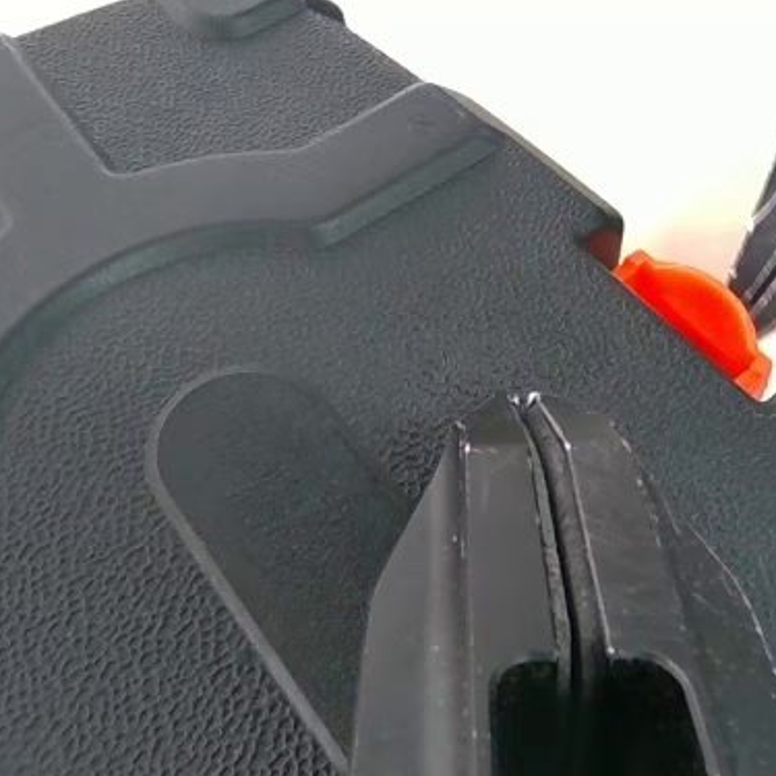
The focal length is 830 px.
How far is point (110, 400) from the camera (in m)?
0.107
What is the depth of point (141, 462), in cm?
10.1
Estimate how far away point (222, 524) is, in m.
0.096
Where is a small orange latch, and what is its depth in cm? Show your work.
Position in the image: (685, 296)
Edges: (636, 252), (770, 369)
Span in pixels = sqrt((770 - 636)**2 + (369 - 252)**2) = 178 px
Physical span ~ 2.8 cm
Depth = focal length * physical span / span in pixels = 830 * 2.8 / 178 = 13.1 cm
